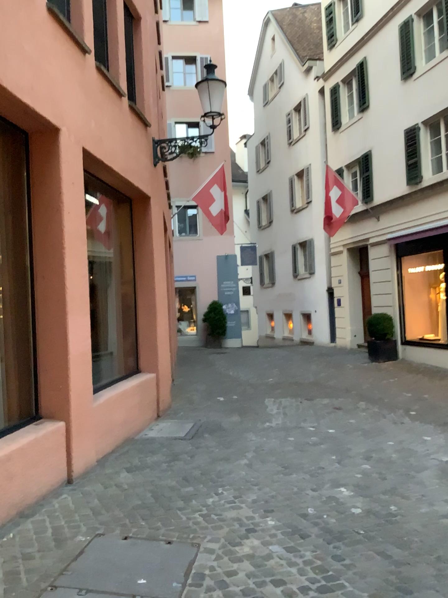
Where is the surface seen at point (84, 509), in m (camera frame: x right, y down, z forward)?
(-1.04, 1.62, 3.74)

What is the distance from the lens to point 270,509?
3.81 meters

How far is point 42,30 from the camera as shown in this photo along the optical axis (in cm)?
427

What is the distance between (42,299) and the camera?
4520 millimetres

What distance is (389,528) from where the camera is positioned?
355cm

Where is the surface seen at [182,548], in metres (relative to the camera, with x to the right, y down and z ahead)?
(-0.26, 1.62, 3.16)

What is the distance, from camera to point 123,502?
3.90 meters

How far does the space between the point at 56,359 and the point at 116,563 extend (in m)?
2.01

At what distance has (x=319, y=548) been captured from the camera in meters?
3.20

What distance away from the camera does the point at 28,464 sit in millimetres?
3697

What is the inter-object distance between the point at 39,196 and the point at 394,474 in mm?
4148

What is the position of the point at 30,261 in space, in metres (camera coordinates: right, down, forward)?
(-1.79, -0.29, 4.64)

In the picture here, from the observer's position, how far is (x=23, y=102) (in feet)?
12.7

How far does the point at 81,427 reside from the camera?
4.64 meters
